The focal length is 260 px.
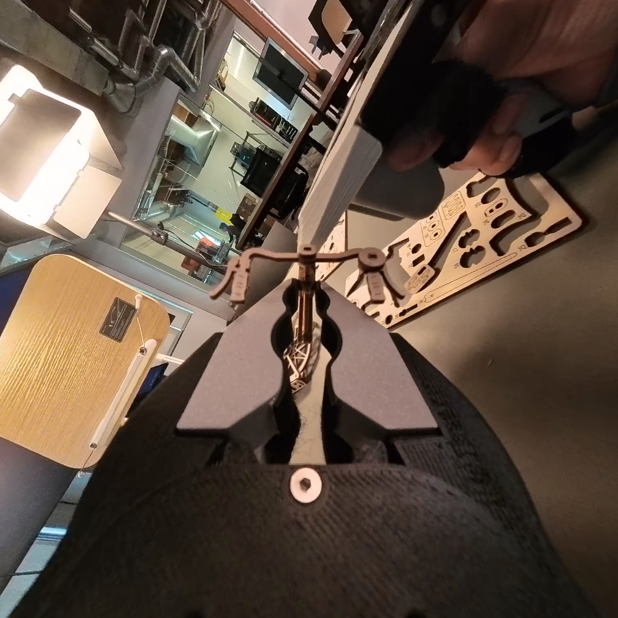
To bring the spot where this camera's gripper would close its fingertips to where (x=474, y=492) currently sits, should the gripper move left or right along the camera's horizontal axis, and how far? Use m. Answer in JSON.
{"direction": "right", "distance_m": 0.034}

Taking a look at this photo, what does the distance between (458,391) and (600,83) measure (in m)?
0.143

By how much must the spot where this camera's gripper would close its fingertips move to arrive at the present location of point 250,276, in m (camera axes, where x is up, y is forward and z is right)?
(0.068, 0.500, -0.147)

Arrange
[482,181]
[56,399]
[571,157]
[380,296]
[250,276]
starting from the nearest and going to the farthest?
1. [380,296]
2. [571,157]
3. [482,181]
4. [56,399]
5. [250,276]

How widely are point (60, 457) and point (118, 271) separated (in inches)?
208.56

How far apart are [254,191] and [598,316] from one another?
11.117ft

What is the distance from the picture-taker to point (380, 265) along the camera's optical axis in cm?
11.2

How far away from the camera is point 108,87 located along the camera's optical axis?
324.4cm

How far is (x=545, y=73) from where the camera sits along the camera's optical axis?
10.7 cm

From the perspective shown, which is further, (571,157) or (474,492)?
(571,157)

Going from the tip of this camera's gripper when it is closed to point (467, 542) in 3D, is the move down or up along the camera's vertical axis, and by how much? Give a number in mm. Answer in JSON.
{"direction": "down", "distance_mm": 54}

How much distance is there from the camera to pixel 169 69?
4031mm

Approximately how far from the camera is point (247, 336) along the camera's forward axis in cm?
9.4

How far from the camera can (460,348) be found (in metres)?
0.140

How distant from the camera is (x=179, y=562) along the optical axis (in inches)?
1.61

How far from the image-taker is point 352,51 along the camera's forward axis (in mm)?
1814

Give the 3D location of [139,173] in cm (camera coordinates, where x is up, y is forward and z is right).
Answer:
(222.8, 425.8, -278.3)

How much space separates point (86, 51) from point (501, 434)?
462.1 centimetres

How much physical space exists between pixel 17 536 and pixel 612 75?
1.566m

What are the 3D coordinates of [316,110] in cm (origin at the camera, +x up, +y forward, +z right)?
(139.6, 182.1, 5.3)

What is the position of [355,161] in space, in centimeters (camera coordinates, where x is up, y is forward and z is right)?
(6.0, 10.5, 1.9)

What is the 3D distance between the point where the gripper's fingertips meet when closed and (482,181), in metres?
0.140

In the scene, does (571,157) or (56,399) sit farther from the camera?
(56,399)

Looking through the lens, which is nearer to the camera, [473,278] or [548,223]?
[548,223]

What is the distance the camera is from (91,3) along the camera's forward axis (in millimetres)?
2842

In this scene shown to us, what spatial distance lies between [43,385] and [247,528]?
61.0cm

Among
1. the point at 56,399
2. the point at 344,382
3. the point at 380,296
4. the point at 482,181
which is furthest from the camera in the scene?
the point at 56,399
